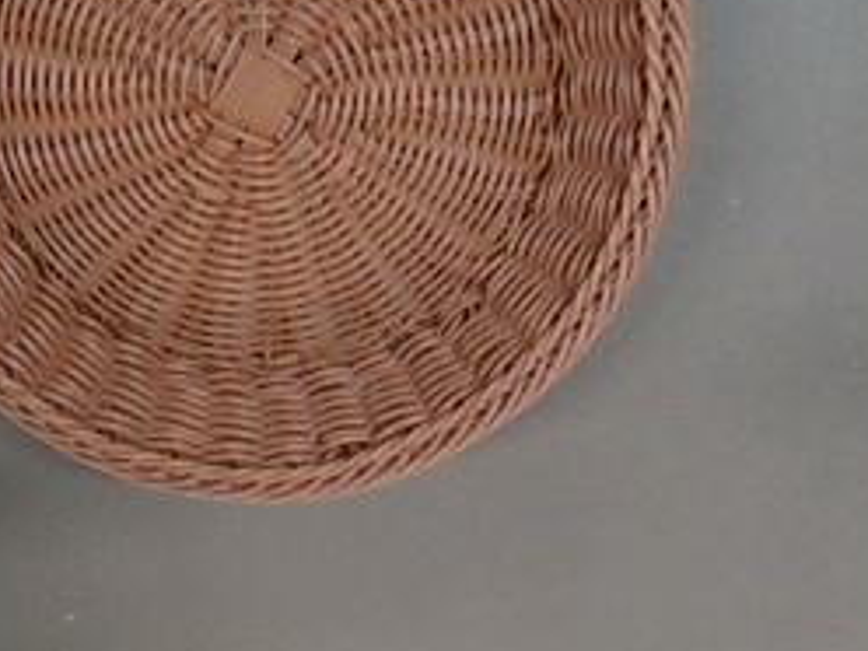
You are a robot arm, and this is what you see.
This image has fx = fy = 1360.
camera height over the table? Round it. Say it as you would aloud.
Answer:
Fifty-four centimetres.
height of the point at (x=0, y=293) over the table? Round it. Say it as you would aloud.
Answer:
Three centimetres.
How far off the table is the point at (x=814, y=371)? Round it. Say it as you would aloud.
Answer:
Zero centimetres.
